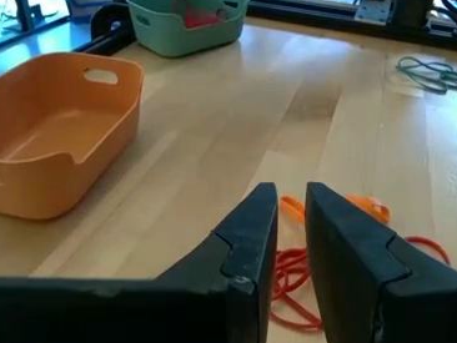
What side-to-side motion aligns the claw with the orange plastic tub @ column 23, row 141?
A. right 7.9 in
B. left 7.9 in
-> B
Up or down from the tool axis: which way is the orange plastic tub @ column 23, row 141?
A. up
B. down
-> B
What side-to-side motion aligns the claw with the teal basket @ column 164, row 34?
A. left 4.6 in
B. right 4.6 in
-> A
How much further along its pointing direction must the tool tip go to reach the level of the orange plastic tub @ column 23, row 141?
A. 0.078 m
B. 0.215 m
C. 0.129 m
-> B
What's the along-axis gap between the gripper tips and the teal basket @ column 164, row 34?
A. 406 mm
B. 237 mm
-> A
